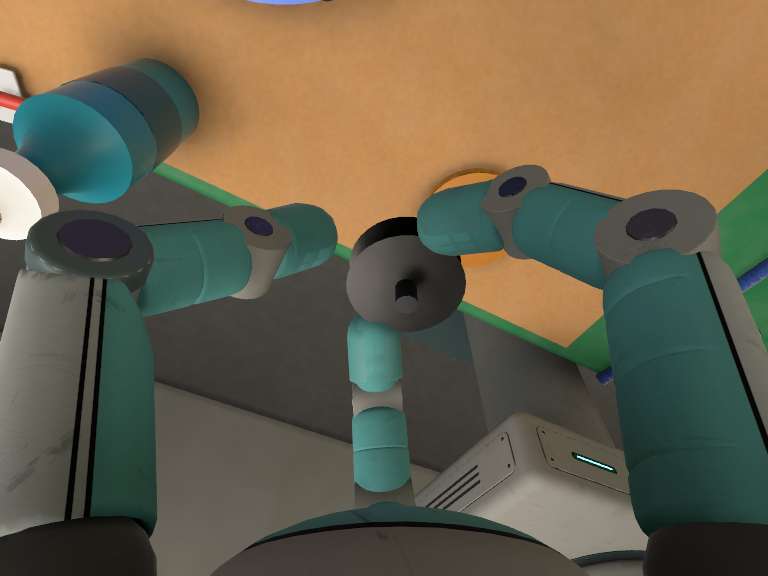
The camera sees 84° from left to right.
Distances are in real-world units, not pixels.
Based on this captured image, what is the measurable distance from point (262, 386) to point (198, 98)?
57.20 inches

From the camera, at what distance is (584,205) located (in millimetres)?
100

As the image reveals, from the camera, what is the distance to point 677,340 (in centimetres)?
6.8

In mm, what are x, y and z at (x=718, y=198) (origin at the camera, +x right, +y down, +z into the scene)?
(314, -84, 403)

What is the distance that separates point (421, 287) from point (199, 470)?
1.616 meters

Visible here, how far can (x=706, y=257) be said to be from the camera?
0.254ft

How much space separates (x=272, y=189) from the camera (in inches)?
15.86

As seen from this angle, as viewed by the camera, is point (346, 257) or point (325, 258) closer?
point (325, 258)

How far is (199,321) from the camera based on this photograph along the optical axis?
1468mm

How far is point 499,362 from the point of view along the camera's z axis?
2.323 feet

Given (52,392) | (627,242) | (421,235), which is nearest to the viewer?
(52,392)

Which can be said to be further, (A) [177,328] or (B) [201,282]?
(A) [177,328]

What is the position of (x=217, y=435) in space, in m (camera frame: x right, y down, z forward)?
(-0.625, 0.554, 1.612)

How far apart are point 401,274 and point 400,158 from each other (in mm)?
255

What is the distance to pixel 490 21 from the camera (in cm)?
32.0

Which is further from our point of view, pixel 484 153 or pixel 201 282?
pixel 484 153

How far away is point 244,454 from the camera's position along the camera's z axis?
1.611 m

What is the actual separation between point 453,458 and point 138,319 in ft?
6.722

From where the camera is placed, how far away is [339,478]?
1.731m

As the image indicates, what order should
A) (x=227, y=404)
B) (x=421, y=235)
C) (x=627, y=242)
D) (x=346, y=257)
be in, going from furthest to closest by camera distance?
(x=227, y=404)
(x=346, y=257)
(x=421, y=235)
(x=627, y=242)

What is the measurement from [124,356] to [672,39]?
0.416 meters

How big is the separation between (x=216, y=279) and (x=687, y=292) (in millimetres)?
100

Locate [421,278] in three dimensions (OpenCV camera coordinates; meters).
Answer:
(0.014, -0.003, 0.155)
